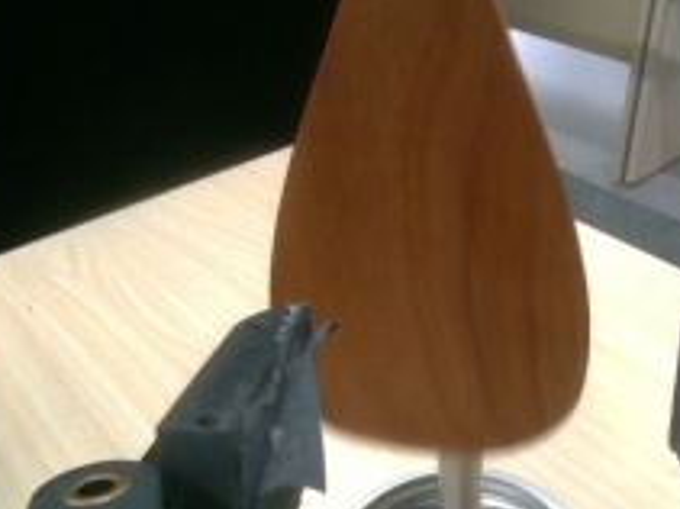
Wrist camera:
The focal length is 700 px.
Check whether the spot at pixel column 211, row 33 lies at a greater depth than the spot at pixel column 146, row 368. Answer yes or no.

Yes

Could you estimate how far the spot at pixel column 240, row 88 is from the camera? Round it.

1.05 meters

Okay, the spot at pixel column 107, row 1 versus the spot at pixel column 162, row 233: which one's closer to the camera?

The spot at pixel column 162, row 233

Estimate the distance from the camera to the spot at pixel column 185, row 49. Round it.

0.97 meters

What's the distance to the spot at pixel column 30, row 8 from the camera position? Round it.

0.84 meters

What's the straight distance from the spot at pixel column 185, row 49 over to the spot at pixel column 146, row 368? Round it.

0.59 meters

